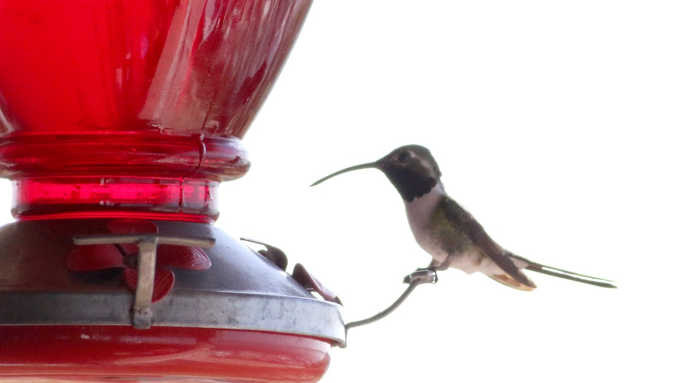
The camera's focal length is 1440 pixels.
gripper opening for the hummingbird at <453, 223>:
0.023 m
the hummingbird at <453, 223> z distance from camera:
0.476 m
